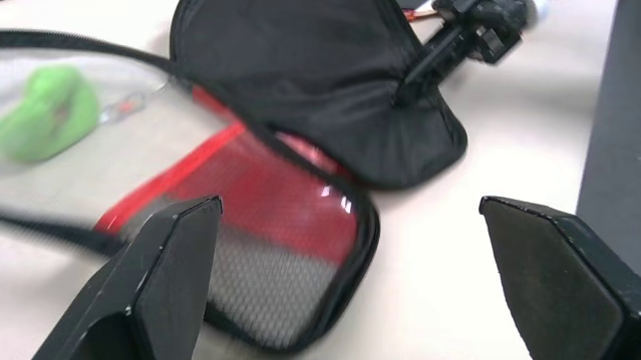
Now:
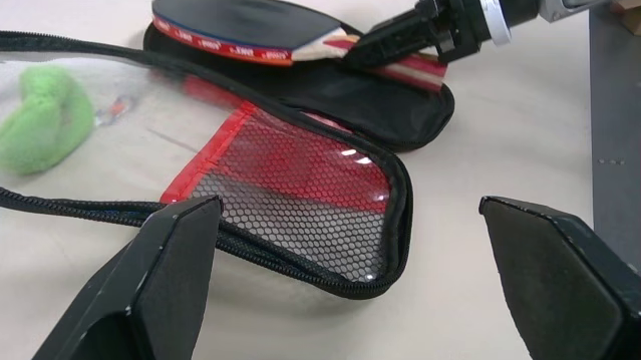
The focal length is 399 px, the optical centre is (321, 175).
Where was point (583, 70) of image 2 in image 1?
[598, 60]
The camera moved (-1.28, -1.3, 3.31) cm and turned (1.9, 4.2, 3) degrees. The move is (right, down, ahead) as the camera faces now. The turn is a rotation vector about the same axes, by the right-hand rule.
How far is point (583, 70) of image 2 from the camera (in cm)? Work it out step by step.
Match in image 1: (598, 60)
Lens distortion: small
Without the rotation = (598, 60) rotated by (-1.9, -4.2, -3) degrees = (549, 66)
Disparity in x = 549 - 583 = -34 px
Pixels from centre = 549 - 321 = 228 px
Depth = (focal length * move right - pixels from centre * move ahead) / disparity = (399 * (-1.28) - 228 * 3.31) / (-34) = (-510.72 - 754.68) / (-34) = -1265.4 / (-34) = 37.2 cm
